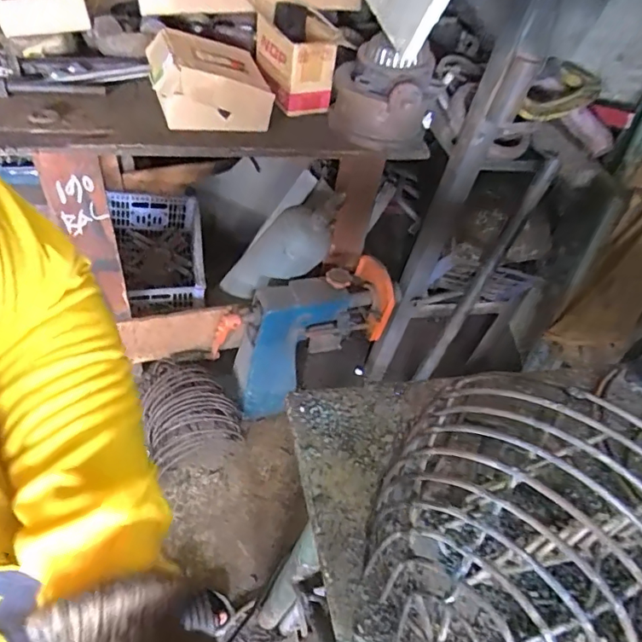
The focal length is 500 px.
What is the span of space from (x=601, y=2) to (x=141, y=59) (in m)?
1.148

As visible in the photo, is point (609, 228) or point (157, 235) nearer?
point (609, 228)

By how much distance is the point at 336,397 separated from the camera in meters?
0.500

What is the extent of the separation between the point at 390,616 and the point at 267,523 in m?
0.986

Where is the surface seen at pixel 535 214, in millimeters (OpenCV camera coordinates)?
(528, -258, 1306)

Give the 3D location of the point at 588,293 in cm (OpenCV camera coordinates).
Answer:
(60.8, -5.6, 119.8)

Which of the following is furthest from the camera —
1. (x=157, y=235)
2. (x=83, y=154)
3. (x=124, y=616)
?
(x=157, y=235)

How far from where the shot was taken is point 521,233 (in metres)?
1.352

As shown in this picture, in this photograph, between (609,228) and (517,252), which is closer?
(609,228)

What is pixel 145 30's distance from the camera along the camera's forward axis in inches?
50.04

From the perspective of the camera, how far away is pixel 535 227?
1.345 metres

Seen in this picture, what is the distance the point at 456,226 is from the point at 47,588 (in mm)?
1411

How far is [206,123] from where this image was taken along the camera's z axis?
1.016 metres

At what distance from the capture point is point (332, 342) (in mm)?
1674

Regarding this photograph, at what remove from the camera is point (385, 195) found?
1521 millimetres

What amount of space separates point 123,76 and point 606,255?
1169 mm

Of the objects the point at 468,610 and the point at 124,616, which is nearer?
the point at 124,616

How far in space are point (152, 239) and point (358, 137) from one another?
87.6 centimetres

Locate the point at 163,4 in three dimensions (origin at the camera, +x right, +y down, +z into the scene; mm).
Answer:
(-360, -705, 1157)

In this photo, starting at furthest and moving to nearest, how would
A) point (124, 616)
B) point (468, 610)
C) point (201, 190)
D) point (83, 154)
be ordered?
point (201, 190)
point (83, 154)
point (468, 610)
point (124, 616)

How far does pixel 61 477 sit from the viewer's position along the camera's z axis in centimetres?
23.3

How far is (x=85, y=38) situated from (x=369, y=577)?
1412 millimetres

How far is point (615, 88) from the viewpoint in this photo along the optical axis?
1.400 m
